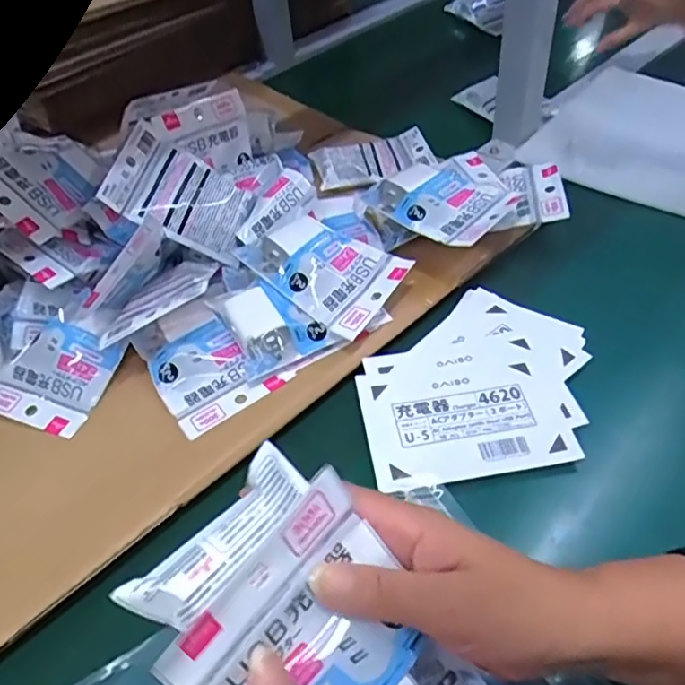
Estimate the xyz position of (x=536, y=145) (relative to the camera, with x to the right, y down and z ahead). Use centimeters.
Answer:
(23.9, -24.3, 73.2)

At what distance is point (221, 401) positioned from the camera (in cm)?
47.1

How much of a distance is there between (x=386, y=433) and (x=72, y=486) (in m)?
0.254

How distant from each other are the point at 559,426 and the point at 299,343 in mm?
210

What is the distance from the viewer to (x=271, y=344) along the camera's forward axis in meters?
0.477

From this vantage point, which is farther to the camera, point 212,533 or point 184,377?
point 184,377

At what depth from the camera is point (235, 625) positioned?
0.227 meters

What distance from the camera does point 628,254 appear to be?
552mm

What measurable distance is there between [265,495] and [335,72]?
1065 mm

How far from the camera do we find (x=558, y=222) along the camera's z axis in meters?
0.541

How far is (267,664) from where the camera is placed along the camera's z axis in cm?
23.4

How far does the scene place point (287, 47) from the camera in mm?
974

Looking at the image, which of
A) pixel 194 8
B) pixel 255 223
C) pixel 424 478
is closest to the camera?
pixel 424 478

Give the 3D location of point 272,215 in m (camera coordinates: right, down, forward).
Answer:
(-0.065, -0.117, 0.546)

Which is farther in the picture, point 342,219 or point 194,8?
point 194,8

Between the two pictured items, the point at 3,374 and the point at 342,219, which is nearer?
the point at 3,374

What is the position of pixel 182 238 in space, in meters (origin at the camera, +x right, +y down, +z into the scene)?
(-0.146, -0.095, 0.542)

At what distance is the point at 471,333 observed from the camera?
20.04 inches

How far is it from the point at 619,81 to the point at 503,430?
60.4cm

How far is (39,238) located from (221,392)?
222mm

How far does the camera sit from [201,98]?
602 mm

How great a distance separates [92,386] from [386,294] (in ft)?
0.835

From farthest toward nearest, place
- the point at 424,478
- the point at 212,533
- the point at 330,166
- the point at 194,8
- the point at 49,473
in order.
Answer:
1. the point at 194,8
2. the point at 330,166
3. the point at 49,473
4. the point at 424,478
5. the point at 212,533
